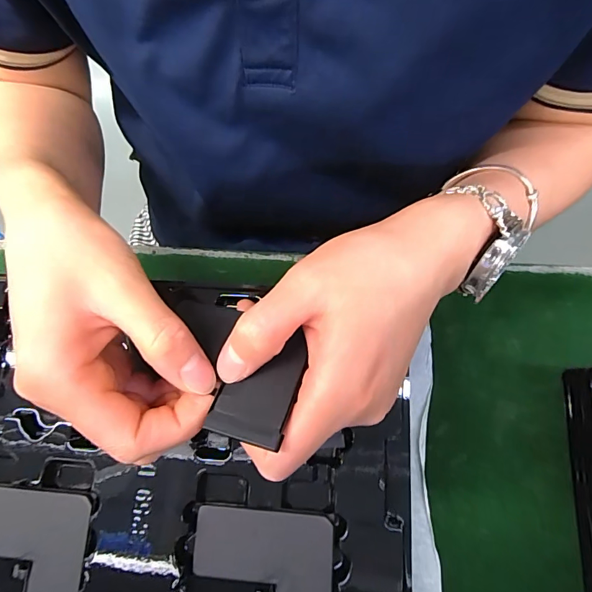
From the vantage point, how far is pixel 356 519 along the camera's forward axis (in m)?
0.223

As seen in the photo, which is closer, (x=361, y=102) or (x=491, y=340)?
(x=361, y=102)

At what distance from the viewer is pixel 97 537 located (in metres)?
0.223

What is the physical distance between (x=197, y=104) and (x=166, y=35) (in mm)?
36

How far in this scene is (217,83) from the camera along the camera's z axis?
21.0 cm

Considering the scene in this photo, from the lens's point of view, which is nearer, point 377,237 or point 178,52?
point 377,237

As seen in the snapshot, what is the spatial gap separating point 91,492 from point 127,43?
24.3 cm

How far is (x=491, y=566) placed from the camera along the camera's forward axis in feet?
0.900

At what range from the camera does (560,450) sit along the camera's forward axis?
290mm

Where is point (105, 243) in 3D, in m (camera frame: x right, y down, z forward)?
(-0.080, -0.022, 0.166)

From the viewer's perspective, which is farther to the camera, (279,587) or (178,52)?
(279,587)

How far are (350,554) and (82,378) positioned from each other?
16.8 cm

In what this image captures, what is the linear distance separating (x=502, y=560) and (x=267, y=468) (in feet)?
0.707

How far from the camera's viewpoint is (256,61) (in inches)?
7.94

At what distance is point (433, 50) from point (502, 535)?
0.974 ft

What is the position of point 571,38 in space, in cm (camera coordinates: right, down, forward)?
(12.8, -12.1, 19.0)

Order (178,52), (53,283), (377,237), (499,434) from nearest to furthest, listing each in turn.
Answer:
(53,283), (377,237), (178,52), (499,434)

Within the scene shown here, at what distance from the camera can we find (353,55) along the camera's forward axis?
0.194 m

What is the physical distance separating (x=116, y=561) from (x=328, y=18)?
295 mm

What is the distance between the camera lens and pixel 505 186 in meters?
0.245

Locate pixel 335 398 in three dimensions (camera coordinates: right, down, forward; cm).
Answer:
(1.5, 3.8, 15.2)

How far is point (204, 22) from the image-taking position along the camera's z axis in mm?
185

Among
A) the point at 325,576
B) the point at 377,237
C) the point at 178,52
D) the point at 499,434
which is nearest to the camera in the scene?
the point at 377,237
